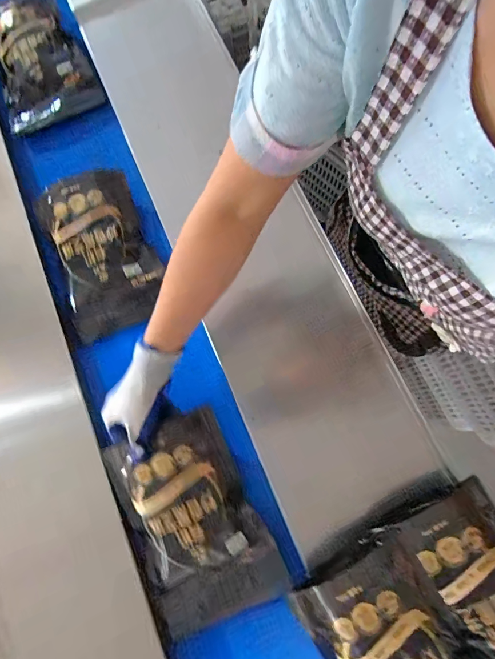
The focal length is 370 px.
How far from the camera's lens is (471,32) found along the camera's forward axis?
6.83 inches

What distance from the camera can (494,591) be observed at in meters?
0.403

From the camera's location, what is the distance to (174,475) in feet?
1.543

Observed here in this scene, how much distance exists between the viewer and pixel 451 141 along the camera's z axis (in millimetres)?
209

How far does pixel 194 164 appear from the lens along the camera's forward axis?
1278 millimetres

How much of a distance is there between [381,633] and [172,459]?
11.68 inches

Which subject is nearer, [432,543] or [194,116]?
[432,543]

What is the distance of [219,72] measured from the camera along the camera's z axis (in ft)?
3.438

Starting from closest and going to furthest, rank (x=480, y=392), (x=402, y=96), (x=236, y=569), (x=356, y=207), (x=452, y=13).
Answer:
(x=452, y=13) < (x=402, y=96) < (x=356, y=207) < (x=236, y=569) < (x=480, y=392)

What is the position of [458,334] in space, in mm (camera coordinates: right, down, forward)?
(202, 5, 354)

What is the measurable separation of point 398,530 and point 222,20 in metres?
1.507

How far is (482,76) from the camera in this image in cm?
18.0

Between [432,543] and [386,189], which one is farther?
[432,543]

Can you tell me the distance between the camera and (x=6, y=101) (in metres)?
0.656

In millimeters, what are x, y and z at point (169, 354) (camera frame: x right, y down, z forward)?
(-91, 30, 430)

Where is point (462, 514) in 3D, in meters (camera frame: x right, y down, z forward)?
(0.243, 0.210, 0.417)

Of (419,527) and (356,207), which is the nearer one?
(356,207)

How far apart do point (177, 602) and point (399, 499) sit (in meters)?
0.324

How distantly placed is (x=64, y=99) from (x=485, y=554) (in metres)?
0.905

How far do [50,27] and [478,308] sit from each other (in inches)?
31.75

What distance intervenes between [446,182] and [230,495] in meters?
0.425

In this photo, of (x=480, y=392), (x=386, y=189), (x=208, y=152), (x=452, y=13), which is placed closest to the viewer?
(x=452, y=13)

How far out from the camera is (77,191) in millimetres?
571
